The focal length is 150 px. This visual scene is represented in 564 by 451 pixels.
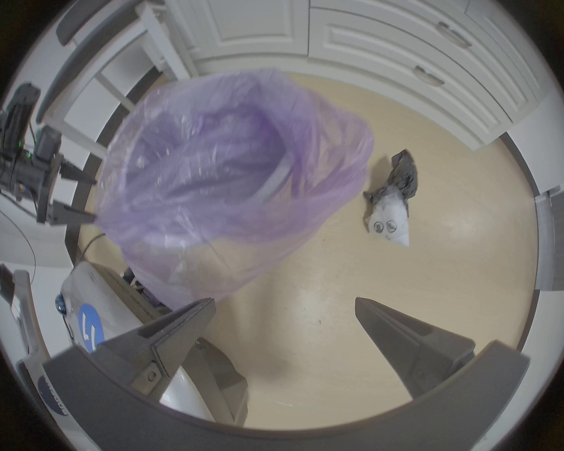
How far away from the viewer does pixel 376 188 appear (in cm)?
34.6

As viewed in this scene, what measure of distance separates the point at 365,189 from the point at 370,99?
1.220ft

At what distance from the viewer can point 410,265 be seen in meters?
0.309

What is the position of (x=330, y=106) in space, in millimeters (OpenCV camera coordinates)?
(150, -376, 394)

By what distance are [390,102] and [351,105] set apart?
18.3 centimetres

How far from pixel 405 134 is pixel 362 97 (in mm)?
195

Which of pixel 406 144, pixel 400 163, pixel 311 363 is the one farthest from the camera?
pixel 406 144

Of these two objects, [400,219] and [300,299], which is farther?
[300,299]

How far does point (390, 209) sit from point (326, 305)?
249mm

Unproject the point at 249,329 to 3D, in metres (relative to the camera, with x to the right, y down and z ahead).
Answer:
(-0.080, 0.249, 0.318)

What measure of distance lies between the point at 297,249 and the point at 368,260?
0.170 meters

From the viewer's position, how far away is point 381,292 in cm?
30.7

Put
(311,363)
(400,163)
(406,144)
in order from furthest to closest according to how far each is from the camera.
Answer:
(406,144)
(311,363)
(400,163)

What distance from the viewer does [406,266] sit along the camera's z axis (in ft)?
1.016

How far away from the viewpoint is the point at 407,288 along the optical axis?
301mm

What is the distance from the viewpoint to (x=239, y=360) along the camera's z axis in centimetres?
30.6

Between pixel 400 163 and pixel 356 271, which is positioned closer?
pixel 400 163

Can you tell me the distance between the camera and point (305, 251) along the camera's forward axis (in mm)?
338

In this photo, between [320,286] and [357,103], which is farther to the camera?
[357,103]

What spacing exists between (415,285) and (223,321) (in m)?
0.495

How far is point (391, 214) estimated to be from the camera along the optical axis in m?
0.266

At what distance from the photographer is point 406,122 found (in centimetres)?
37.1

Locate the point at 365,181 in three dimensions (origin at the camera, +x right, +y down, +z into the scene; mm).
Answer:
(212, -113, 351)
